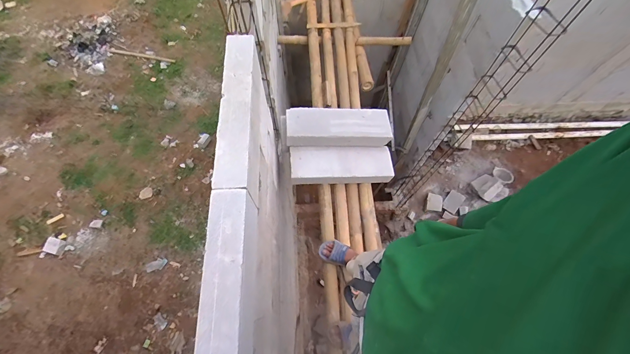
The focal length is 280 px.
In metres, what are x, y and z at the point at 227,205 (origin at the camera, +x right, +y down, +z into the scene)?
(-0.236, 0.077, 0.748)

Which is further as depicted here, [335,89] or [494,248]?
[335,89]

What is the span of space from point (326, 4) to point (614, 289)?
2416 millimetres

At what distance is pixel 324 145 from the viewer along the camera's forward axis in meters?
1.574

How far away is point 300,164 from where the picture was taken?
155.2 centimetres

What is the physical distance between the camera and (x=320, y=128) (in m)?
1.540

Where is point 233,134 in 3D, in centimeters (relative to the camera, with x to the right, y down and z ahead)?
(-24.8, -12.8, 84.2)

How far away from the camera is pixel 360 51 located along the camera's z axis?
84.17 inches

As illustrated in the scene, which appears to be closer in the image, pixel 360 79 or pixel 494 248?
pixel 494 248

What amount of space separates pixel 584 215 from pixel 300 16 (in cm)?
281.9

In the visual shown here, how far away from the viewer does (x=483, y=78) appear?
1.614m

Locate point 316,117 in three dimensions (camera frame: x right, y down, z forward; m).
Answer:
(0.009, -0.333, 1.562)

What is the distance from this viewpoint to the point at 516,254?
232 millimetres

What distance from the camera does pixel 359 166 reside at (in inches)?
63.19

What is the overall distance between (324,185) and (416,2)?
75.38 inches

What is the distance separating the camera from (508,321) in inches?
8.81

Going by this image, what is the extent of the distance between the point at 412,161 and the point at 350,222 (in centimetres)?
150.1

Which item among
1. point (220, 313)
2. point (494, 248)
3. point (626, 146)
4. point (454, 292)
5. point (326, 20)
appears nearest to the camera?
point (626, 146)

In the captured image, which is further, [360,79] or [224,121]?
[360,79]

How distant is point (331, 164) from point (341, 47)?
1011mm

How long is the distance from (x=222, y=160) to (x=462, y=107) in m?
1.743

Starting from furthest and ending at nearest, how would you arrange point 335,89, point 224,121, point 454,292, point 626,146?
point 335,89 → point 224,121 → point 454,292 → point 626,146

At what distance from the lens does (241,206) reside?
751mm
